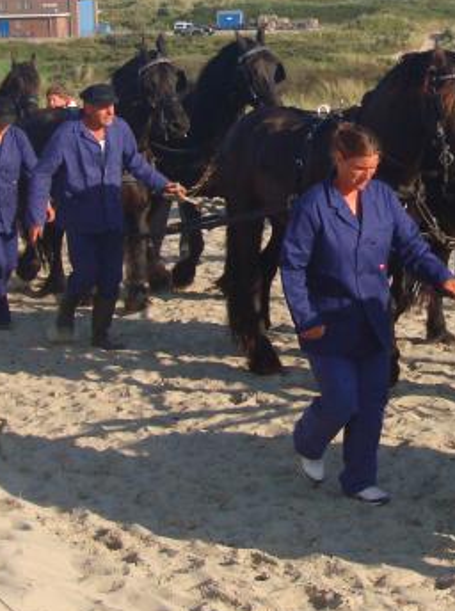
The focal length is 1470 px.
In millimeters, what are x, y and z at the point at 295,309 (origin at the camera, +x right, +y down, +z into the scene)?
(305, 19, 6604)

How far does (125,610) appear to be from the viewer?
5.75 m

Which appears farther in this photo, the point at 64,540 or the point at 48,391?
the point at 48,391

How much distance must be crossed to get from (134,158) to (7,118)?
1.34 metres

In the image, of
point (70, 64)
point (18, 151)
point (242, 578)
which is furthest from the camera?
point (70, 64)

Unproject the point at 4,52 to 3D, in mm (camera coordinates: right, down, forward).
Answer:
(-9421, -10709, 61298)

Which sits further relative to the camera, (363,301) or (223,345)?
(223,345)

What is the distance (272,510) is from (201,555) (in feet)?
2.05

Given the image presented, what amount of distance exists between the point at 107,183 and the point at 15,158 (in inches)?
51.2

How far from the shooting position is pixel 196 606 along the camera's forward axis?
230 inches

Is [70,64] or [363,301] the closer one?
[363,301]

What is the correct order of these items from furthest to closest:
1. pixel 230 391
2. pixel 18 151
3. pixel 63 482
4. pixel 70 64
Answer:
pixel 70 64 > pixel 18 151 > pixel 230 391 > pixel 63 482

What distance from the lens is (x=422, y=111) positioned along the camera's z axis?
28.6 feet

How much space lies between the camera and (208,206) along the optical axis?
15.6 meters

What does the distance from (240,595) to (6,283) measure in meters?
5.92

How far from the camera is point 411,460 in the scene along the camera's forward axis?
7.64 meters

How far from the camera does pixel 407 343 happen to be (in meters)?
10.3

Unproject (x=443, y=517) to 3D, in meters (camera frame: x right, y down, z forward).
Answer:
(0.99, 0.98, 6.87)

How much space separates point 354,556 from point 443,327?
414 centimetres

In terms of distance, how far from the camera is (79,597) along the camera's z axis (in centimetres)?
581

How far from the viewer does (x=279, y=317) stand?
1168 cm

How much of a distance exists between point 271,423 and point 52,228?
16.7ft

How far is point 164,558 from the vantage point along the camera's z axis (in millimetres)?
6412
